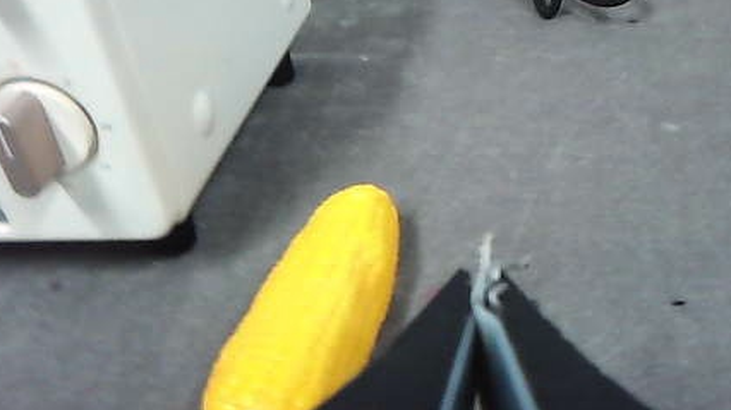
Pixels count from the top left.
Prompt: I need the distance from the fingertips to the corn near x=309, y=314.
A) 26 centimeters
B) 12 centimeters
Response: B

